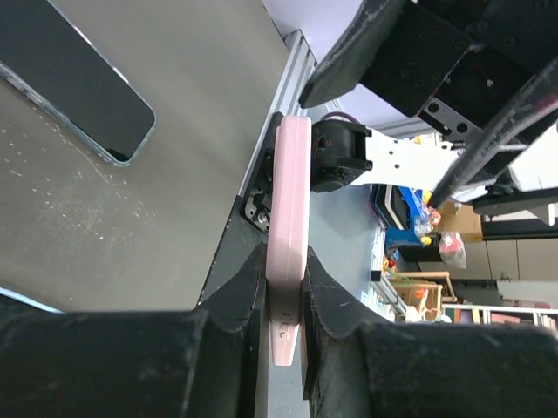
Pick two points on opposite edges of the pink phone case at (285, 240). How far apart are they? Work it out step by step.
Real size ≈ 1.1 cm
Endpoints: (268, 239), (307, 242)
Size in the image = √((307 − 268)² + (242 − 239)²) = 39 px
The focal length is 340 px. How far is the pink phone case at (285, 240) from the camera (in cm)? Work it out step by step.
Depth = focal length × real size / size in the image = 340 × 1.1 / 39 = 9.6 cm
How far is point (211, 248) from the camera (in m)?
0.413
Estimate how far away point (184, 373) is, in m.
0.035
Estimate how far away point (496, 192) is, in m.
0.467
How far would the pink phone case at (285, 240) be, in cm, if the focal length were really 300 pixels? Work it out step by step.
Depth = focal length × real size / size in the image = 300 × 1.1 / 39 = 8.5 cm
